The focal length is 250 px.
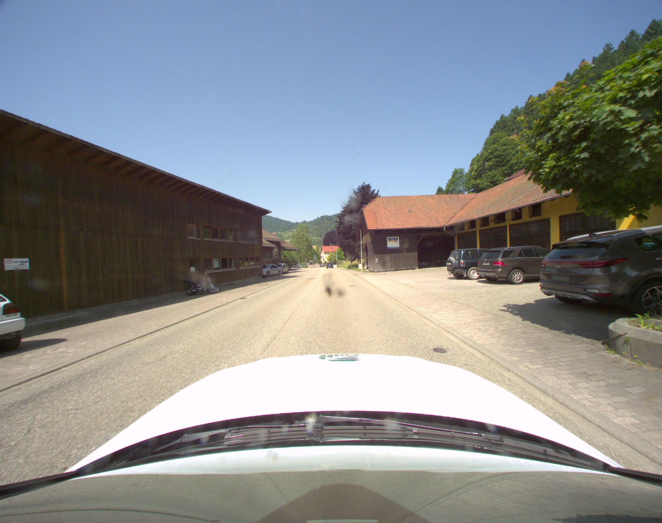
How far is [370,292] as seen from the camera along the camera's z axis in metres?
11.9

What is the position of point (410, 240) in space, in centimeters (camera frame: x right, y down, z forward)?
(808, -208, 2689)

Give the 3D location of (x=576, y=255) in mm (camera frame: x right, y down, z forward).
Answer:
(4912, -86, 5059)

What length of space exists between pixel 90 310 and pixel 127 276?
6.92 ft

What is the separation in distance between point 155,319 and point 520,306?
34.0ft

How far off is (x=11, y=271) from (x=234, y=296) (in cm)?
748

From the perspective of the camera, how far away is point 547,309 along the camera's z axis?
584cm

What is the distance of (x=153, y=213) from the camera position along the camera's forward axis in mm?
14045

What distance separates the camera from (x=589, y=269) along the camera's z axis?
477cm

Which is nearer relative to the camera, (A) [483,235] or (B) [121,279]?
(B) [121,279]

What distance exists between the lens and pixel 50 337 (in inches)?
240

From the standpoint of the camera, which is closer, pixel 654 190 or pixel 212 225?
pixel 654 190

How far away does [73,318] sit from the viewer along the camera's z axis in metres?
9.92

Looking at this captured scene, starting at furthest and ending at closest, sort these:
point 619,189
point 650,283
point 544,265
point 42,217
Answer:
point 42,217, point 544,265, point 650,283, point 619,189

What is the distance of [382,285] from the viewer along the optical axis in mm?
15086

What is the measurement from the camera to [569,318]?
4997 millimetres

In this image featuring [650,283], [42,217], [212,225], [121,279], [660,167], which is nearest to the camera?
[660,167]

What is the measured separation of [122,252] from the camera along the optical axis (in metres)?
12.3

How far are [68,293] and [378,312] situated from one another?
1259 cm

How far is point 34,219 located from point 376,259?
23568 mm

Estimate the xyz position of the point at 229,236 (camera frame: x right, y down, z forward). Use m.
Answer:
(-9.45, -2.07, 21.98)

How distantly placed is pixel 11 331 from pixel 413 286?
43.6 ft

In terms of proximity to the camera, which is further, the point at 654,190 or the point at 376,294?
the point at 376,294
